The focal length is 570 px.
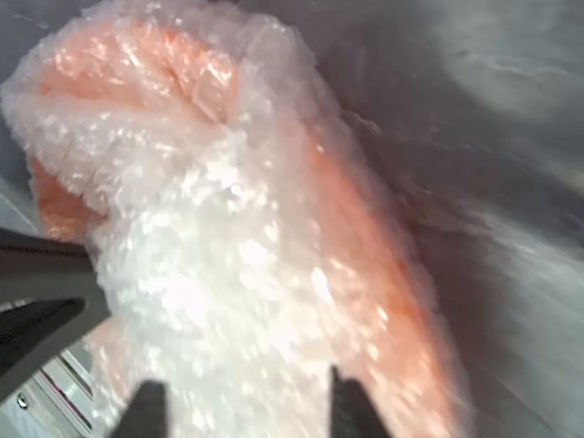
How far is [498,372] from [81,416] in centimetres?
22.8

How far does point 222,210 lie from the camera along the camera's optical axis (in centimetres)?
12.1

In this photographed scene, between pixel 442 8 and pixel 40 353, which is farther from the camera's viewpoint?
pixel 40 353

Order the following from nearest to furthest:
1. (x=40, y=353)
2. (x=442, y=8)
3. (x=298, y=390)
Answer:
(x=442, y=8)
(x=298, y=390)
(x=40, y=353)

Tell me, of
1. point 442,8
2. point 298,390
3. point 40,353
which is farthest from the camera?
point 40,353

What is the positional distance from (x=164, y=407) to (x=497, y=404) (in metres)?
0.080

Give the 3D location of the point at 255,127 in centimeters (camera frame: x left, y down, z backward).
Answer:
(0.7, -1.7, -11.0)

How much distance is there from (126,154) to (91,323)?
2.76 inches

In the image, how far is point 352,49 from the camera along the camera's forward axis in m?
0.117

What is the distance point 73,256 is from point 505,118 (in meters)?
0.127

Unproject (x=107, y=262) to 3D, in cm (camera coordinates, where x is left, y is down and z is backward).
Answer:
(5.2, 1.0, -16.0)

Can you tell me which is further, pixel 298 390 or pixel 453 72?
pixel 298 390

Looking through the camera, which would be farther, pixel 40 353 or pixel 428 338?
pixel 40 353

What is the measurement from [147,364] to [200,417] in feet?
0.065

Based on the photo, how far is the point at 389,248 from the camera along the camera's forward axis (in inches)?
4.74

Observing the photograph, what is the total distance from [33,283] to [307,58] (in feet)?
0.338

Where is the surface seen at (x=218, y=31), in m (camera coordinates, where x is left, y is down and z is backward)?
(0.016, -0.038, -0.120)

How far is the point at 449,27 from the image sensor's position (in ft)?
0.342

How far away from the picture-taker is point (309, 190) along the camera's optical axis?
0.368ft

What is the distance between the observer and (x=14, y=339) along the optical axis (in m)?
0.177

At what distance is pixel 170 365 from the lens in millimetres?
149

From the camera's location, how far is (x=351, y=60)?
0.388 ft

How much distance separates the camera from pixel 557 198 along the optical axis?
11.0 cm
